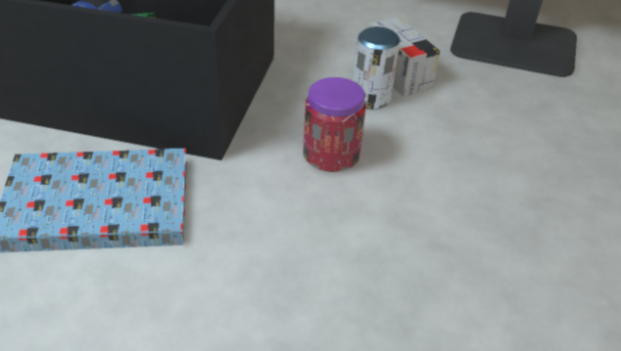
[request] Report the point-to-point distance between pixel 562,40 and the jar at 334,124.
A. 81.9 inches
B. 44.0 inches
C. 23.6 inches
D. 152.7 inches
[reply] C
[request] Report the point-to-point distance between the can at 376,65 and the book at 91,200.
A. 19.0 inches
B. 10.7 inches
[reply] A
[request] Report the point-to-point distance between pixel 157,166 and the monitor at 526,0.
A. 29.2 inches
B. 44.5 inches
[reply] A
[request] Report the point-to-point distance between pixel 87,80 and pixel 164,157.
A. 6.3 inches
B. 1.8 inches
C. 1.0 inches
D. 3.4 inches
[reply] A
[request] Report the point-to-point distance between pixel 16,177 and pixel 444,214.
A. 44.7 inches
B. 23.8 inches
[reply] B
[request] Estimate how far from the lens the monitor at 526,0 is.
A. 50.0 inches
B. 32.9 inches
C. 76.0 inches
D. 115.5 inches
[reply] A
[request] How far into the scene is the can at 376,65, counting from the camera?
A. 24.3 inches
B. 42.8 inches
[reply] B
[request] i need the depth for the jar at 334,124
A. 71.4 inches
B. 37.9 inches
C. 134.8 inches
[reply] B
